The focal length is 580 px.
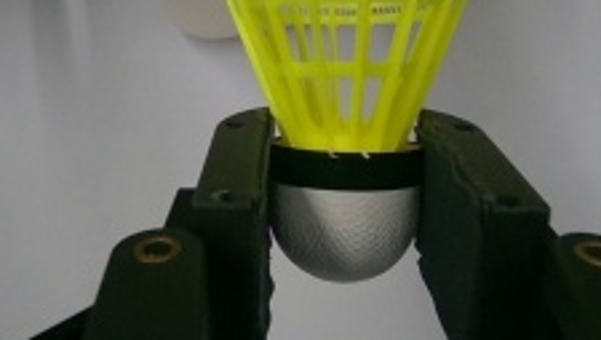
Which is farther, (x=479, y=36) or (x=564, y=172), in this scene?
(x=479, y=36)

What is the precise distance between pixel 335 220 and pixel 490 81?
0.775 feet

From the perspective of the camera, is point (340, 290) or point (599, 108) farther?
point (599, 108)

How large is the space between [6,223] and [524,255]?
26.3 cm

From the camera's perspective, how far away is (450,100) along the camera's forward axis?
0.968ft

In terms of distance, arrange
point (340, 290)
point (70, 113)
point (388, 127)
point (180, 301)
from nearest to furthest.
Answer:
point (180, 301), point (388, 127), point (340, 290), point (70, 113)

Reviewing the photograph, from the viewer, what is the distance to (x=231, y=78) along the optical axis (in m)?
0.299

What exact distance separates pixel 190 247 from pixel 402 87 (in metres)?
0.036

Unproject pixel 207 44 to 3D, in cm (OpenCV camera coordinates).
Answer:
(-5.0, -6.7, 30.5)

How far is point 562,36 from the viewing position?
30.7 cm

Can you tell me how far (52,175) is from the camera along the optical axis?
11.13 inches

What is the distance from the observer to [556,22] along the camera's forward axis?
309 millimetres

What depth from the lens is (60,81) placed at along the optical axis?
29.8cm

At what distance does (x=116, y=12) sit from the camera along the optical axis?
311 mm

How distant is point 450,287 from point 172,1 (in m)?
0.216

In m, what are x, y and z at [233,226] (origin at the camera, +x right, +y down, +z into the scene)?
(-0.008, 0.007, 0.072)

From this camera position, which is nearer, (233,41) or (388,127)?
(388,127)

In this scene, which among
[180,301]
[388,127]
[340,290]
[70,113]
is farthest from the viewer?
[70,113]

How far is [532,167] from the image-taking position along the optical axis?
0.933ft

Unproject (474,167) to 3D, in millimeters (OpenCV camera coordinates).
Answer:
(24, -1, 81)

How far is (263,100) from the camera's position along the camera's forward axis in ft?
0.966

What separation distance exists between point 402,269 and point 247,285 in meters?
0.204

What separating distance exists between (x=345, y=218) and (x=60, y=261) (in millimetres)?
221
